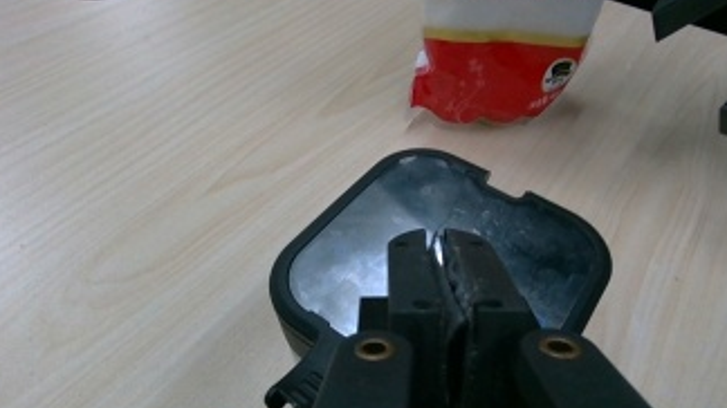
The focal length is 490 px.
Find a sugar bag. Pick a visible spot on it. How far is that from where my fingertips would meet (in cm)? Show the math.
Where the fingertips would meet: pixel (439, 267), depth ≈ 11.4 cm
Sugar bag: pixel (505, 34), depth ≈ 24.5 cm
Ahead = object depth - fingertip depth = 24.5 - 11.4 = 13.1 cm
Right of the fingertips ≈ 4.5 cm
Down from the fingertips ≈ -10.9 cm
Straight-line distance = √(ahead² + right² + down²) = √(13.1² + 4.5² + (-10.9)²) = 17.6 cm
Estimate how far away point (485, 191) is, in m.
0.139
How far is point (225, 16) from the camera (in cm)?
37.2
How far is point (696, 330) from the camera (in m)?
0.217
